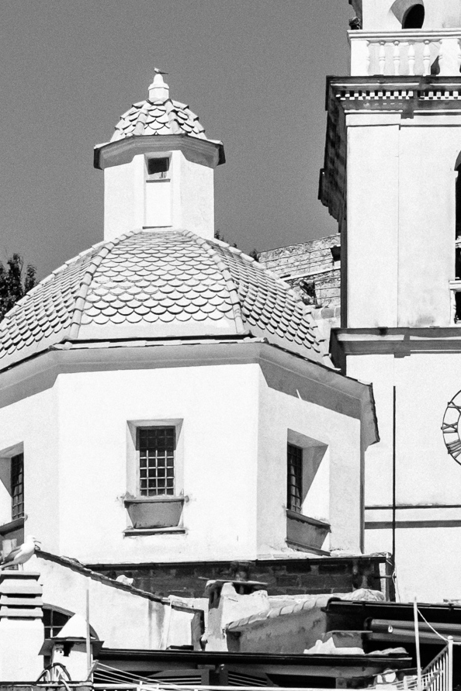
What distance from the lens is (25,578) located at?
31.1 meters

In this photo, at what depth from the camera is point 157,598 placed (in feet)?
115

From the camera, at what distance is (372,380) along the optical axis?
46491mm

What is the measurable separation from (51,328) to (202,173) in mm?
3513

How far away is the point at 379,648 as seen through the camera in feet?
104

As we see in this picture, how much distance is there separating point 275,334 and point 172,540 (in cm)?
291

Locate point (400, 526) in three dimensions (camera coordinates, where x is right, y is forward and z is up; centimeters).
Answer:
(235, 4562, -250)

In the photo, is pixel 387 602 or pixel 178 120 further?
pixel 178 120

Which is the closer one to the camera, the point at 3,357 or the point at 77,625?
the point at 77,625

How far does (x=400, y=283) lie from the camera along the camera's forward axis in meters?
47.3

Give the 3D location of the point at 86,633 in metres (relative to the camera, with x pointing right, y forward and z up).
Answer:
(-1.31, 30.22, -2.62)

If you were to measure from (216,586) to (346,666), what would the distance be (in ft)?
13.6

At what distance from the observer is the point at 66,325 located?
38731mm

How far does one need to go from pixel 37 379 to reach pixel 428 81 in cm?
1162

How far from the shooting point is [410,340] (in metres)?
46.8

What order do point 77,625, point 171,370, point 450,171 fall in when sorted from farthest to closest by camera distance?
point 450,171 → point 171,370 → point 77,625

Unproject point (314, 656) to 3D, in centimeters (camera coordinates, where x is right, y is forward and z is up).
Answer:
(78, 3072, -289)

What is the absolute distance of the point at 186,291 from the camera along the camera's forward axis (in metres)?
38.9

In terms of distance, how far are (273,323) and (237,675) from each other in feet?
30.2

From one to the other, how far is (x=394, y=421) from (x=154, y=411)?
8.58 m

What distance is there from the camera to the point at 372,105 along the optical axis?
48.3 m

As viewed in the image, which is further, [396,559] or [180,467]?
[396,559]

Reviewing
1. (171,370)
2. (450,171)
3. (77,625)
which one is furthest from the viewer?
(450,171)
